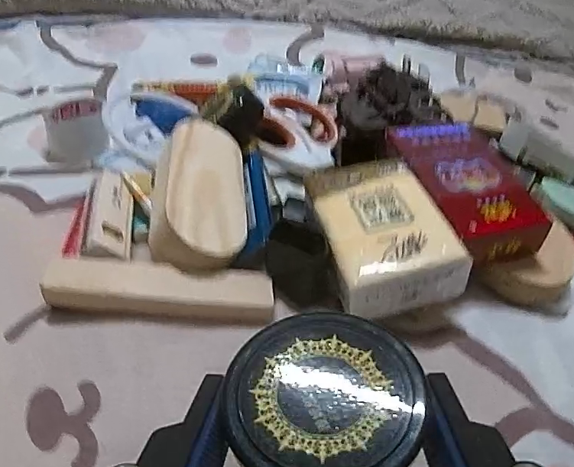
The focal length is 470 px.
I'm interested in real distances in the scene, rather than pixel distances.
The Euclidean distance from point [548, 129] to point [452, 299] measures 0.333 metres.
From the lens, point [28, 286] is about 0.193 metres away.
Measured from the camera, point [452, 299] is 0.214 metres away.
Point [548, 129] sits 0.439 metres from the camera.
